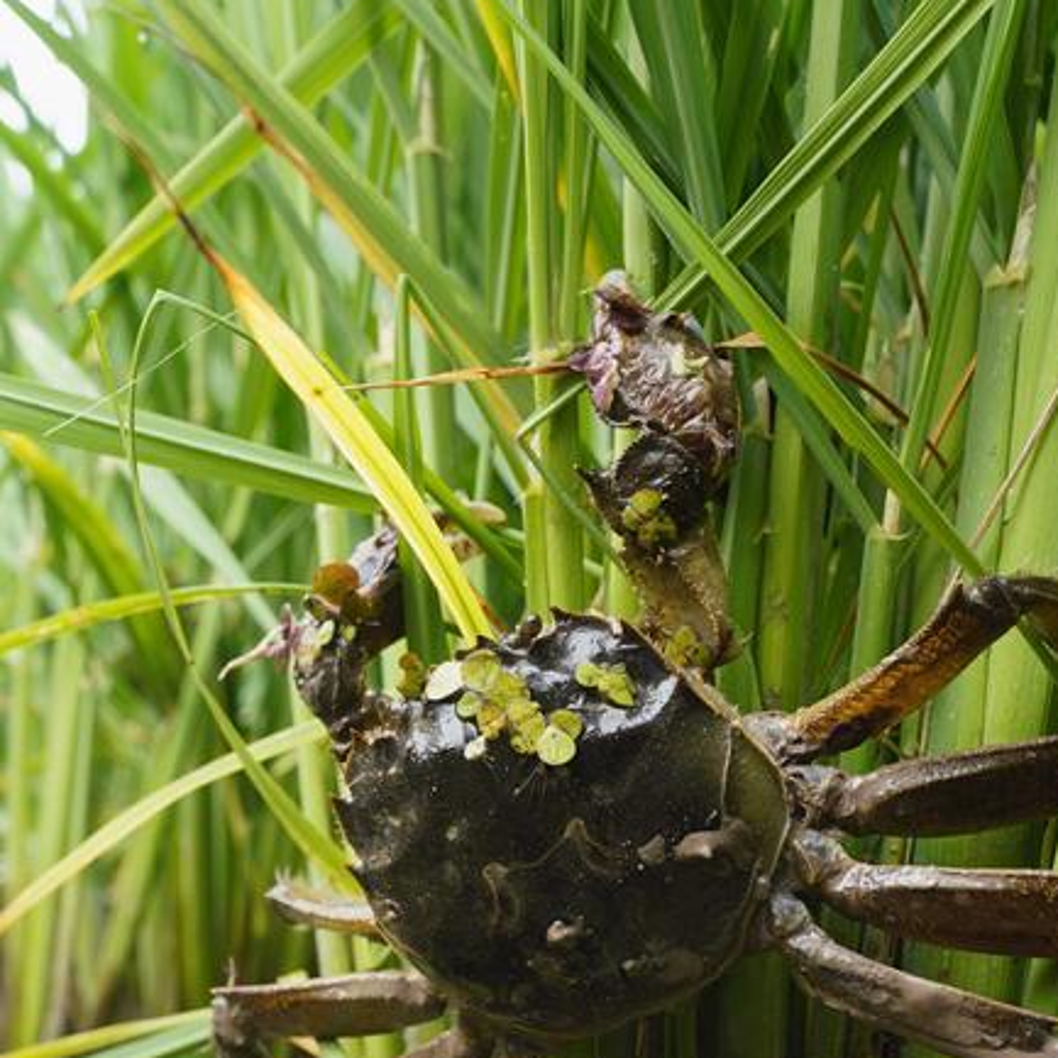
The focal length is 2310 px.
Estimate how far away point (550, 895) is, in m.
0.318
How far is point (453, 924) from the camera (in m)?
0.323
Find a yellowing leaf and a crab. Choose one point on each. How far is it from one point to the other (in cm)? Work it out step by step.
Yellowing leaf: at (357, 448), depth ≈ 31.0 cm
Crab: at (704, 844), depth ≈ 31.2 cm
Offset in the image plane ≈ 7.1 cm
Depth offset = 31.2 - 31.0 = 0.2 cm
Total distance = √(offset in the image plane² + depth offset²) = √(7.1² + 0.2²) = 7.1 cm
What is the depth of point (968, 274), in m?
0.308
